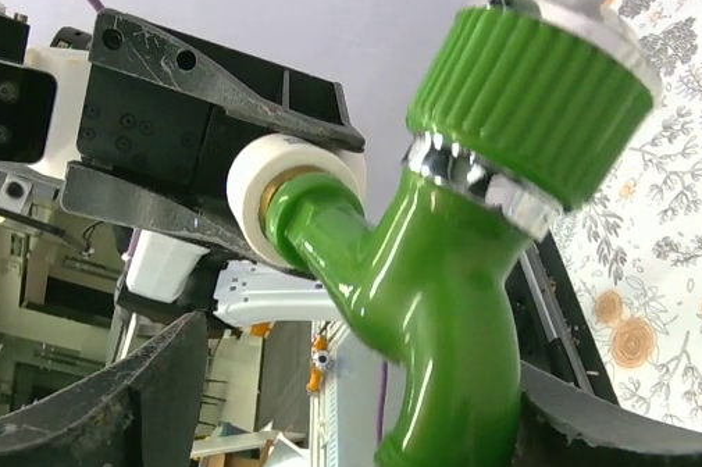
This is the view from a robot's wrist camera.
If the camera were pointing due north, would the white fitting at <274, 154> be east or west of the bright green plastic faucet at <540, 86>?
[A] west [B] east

A

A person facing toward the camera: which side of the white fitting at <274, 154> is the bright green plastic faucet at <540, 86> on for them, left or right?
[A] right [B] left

B

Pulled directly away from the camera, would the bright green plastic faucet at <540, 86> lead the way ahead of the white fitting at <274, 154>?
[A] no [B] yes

A

